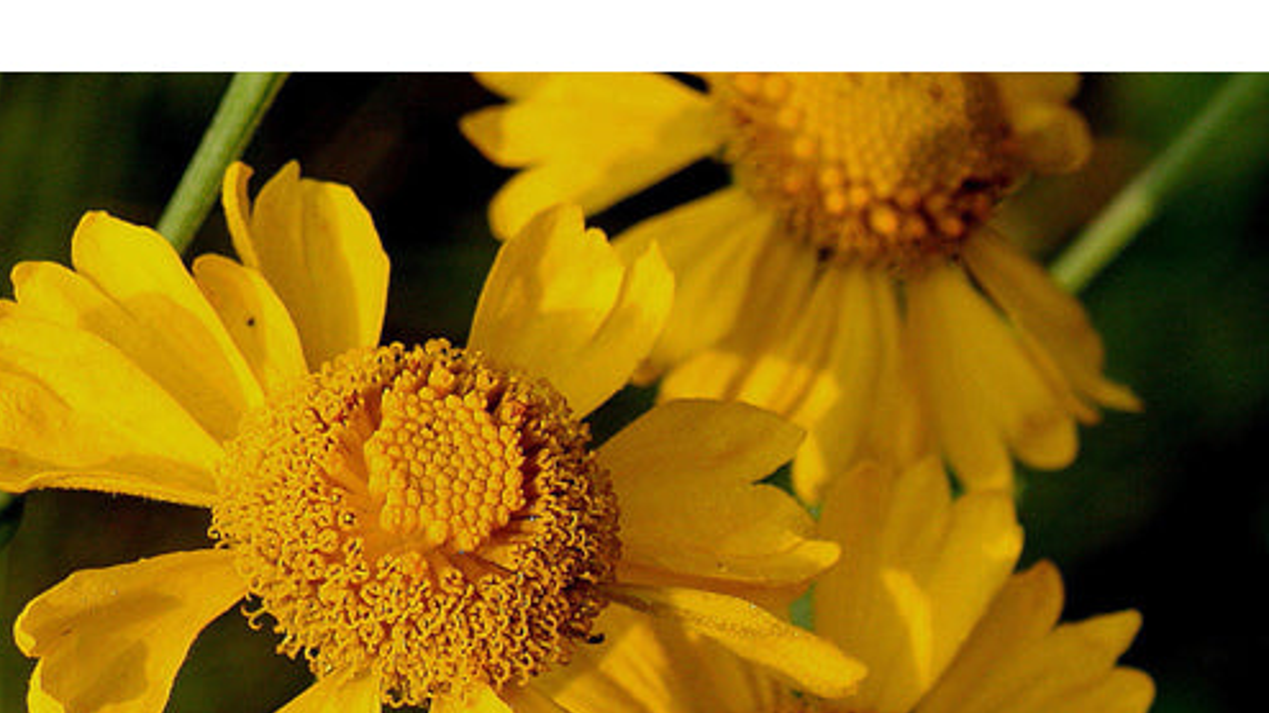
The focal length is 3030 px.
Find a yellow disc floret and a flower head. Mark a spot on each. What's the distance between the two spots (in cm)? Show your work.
Yellow disc floret: at (419, 521), depth ≈ 12.7 cm
Flower head: at (380, 573), depth ≈ 12.7 cm
Offset across the image ≈ 0.3 cm
Depth offset = 12.7 − 12.7 = 0.0 cm
Straight-line distance = √(offset across the image² + depth offset²) = √(0.3² + 0.0²) = 0.3 cm
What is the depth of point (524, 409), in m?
0.129
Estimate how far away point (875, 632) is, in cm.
14.7
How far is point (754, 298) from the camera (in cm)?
16.0
